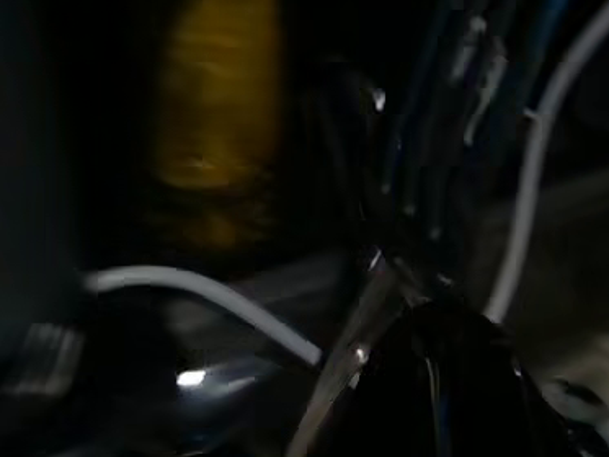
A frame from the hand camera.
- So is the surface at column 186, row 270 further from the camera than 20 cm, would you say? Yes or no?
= Yes
